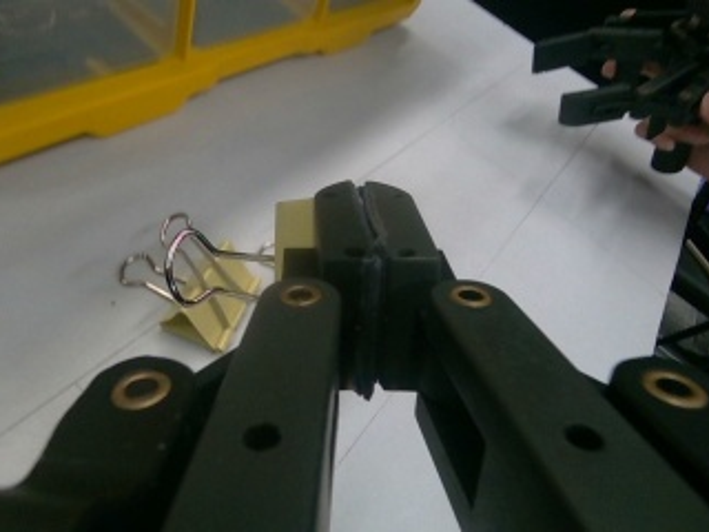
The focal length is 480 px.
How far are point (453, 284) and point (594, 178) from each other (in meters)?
0.384

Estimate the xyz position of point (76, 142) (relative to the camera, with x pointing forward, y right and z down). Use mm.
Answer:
(229, -138, -61)

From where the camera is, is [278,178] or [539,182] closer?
[278,178]

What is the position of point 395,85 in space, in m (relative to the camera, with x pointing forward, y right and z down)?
(0.379, 0.032, -0.141)

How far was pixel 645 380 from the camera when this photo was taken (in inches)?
2.56

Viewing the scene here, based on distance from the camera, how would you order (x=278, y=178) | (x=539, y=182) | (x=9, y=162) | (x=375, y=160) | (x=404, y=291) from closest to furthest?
1. (x=404, y=291)
2. (x=9, y=162)
3. (x=278, y=178)
4. (x=375, y=160)
5. (x=539, y=182)

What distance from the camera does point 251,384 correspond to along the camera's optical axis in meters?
0.060

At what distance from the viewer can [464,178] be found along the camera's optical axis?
342 millimetres

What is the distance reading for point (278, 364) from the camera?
2.53 inches

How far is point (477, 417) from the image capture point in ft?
0.217

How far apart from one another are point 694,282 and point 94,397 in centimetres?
92.6

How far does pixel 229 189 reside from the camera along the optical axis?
0.251m

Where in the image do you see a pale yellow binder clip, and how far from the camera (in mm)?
(298, 227), 116 mm

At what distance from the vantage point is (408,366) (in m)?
0.095

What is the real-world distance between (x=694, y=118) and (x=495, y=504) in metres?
0.385

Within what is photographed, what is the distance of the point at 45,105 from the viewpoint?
0.206m

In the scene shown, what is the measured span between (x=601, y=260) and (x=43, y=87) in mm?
351

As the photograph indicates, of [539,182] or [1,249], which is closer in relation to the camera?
[1,249]
